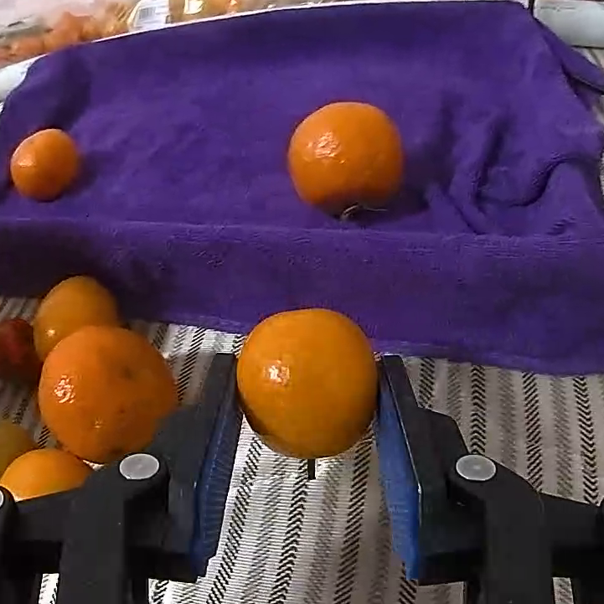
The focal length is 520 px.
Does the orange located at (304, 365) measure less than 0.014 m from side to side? No.
